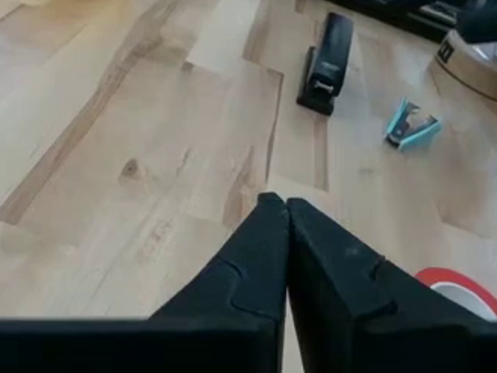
1. L/R offset to the black stapler from the tips?
For the black stapler: 0.064 meters to the right.
2. find the forward offset of the black stapler from the fingertips along the gripper's axis
0.336 meters or so.
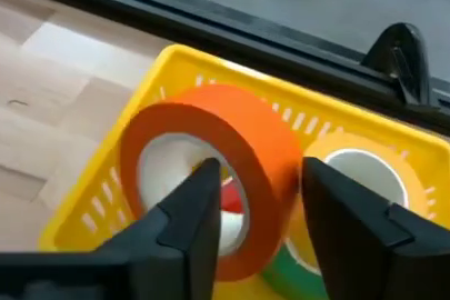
3. L/R offset to the orange tape roll located at x=216, y=122 from the tips?
For the orange tape roll located at x=216, y=122: 0.016 meters to the left.
